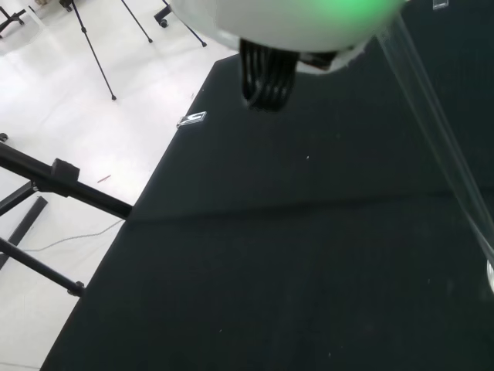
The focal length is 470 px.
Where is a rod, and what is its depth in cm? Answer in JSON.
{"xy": [433, 115], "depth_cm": 45.0}
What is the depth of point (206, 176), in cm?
55.3
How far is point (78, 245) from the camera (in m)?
1.971
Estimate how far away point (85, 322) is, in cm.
47.3
